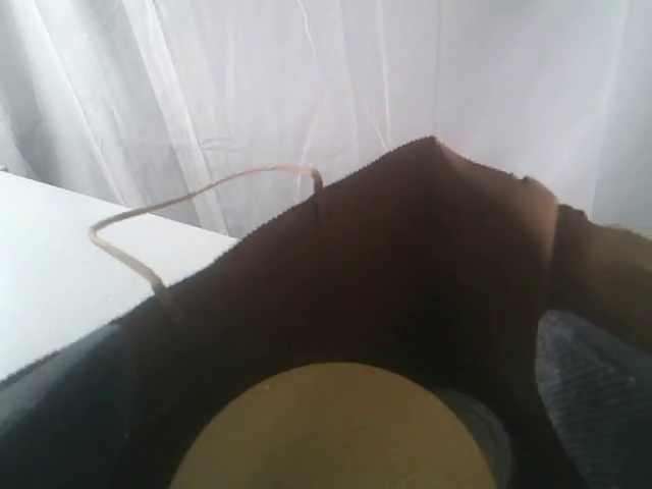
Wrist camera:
- Give the depth of the spot at pixel (573, 118) relative to the camera. I need it in metres. Digits only.
= 0.454
- If you measured from the camera, would the spot at pixel (574, 93) or the spot at pixel (36, 437) be closer?
= spot at pixel (36, 437)
- Which lies at a shorter distance from the camera: the spot at pixel (440, 45) or the spot at pixel (368, 101)?
= spot at pixel (440, 45)
- Which one is farther, camera-wise: the spot at pixel (649, 145) or the spot at pixel (173, 232)?
= spot at pixel (173, 232)
